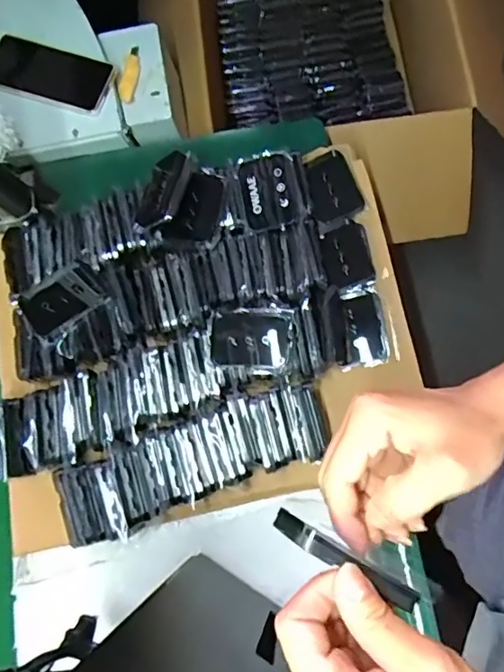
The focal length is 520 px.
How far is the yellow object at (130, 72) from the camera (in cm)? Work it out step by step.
Edge pixels: (135, 46), (123, 103)
Physical size: about 8.0 cm
Size in pixels = sqrt((135 - 123)^2 + (103 - 46)^2) = 58 px
Depth = focal length * physical size / size in pixels = 520 * 8.0 / 58 = 71.7 cm
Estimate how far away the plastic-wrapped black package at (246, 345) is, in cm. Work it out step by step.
Edge pixels: (209, 341), (292, 341)
Physical size: about 9.1 cm
Size in pixels = 292 - 209 = 83 px
Depth = focal length * physical size / size in pixels = 520 * 9.1 / 83 = 57.0 cm
